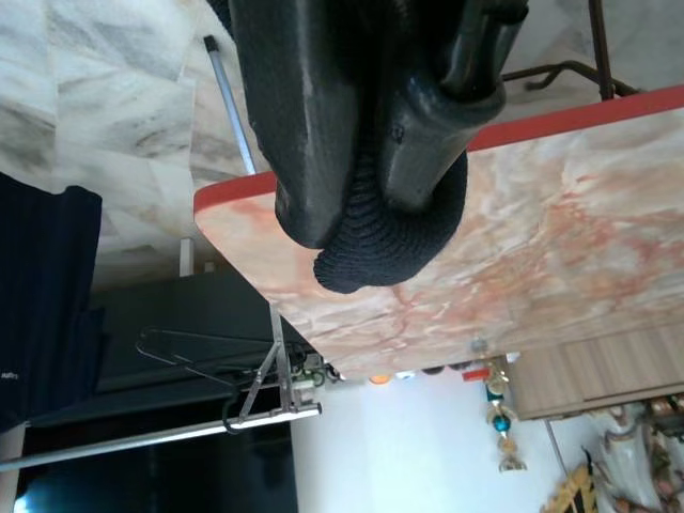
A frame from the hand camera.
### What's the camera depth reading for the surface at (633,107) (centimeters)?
Approximately 24.1 cm.

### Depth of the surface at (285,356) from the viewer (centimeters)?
83.1 cm, roughly.

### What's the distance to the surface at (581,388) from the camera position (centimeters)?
The surface at (581,388) sits about 108.2 cm away.

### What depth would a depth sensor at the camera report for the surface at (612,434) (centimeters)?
129.2 cm.

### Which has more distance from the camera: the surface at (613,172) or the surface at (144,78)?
My answer is the surface at (144,78).

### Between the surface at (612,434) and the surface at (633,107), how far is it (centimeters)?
It comes to 138.6 cm.

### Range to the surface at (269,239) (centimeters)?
The depth is 30.3 cm.

